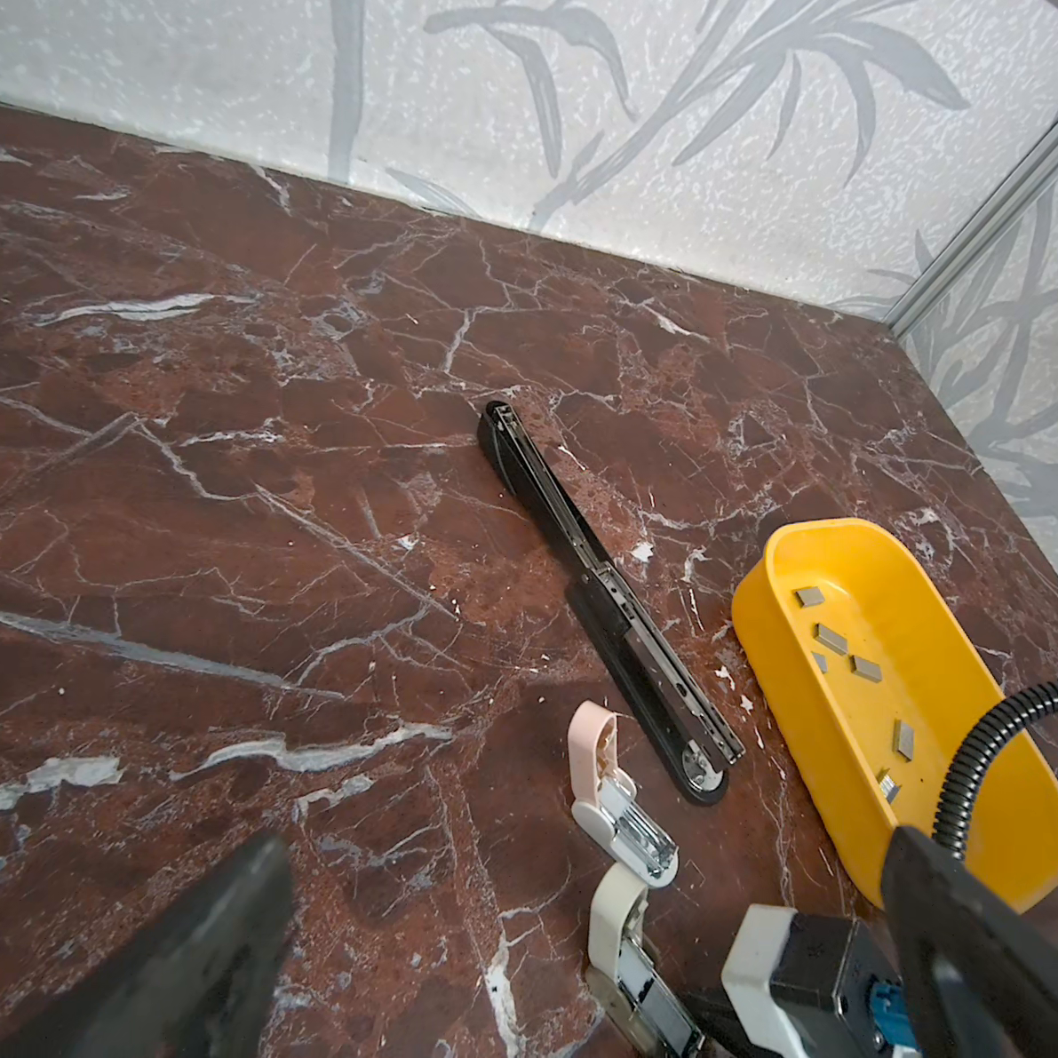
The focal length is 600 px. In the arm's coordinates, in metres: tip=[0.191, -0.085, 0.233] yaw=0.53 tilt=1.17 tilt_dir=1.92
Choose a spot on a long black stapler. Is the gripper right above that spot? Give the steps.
Long black stapler: at (697, 744)
Going straight down, the gripper lands at: (370, 973)
Offset right in the image ≈ 0.162 m
Offset up in the image ≈ 0.103 m
Image right, in the arm's axes = (cos(yaw), sin(yaw)) = (cos(0.53), sin(0.53)) = (0.863, 0.506)
Image up, in the arm's axes = (-sin(yaw), cos(yaw)) = (-0.506, 0.863)
Move = offset right × image right + offset up × image up = 0.162 × (0.863, 0.506) + 0.103 × (-0.506, 0.863) = (0.088, 0.171) m
Target = tip + move = (0.191, -0.085) + (0.088, 0.171) = (0.279, 0.086) m
Length of the move = √(0.088² + 0.171²) = 0.192 m
Lined up (within 0.02 m)? 0.192 ≥ 0.02, so no
